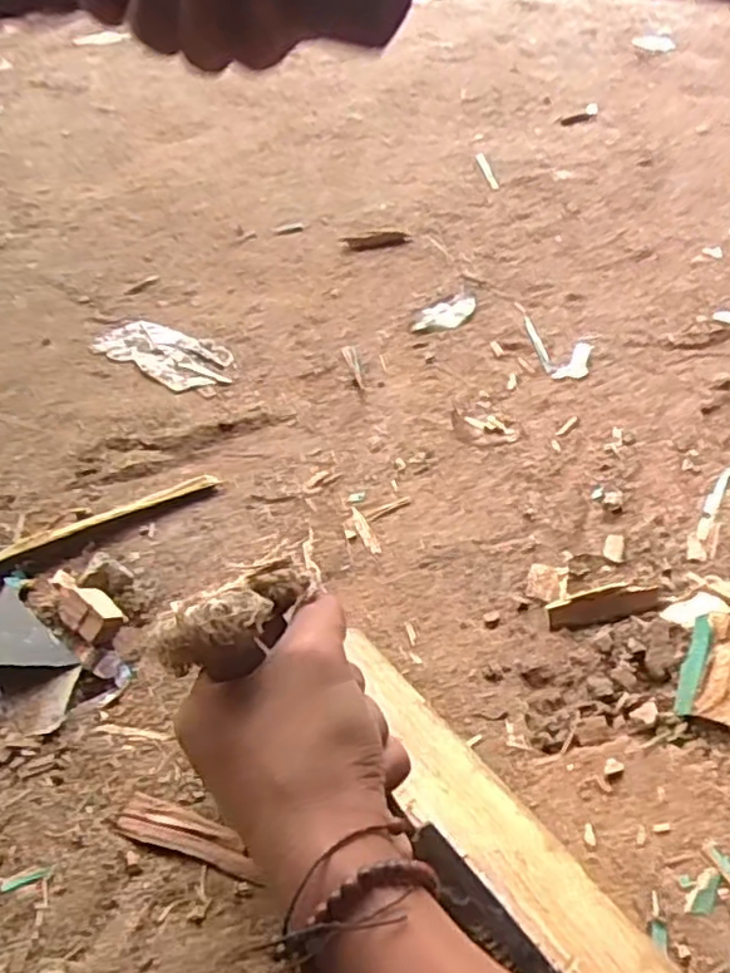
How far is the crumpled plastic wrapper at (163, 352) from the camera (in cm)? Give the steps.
Endpoints: (95, 338), (233, 382)
Physical size ≈ 11.9 cm
Size in pixels = √((233 - 95)² + (382 - 338)²) = 145 px
Focal length ≈ 780 px
Depth = focal length · physical size / size in pixels = 780 · 11.9 / 145 = 64.0 cm
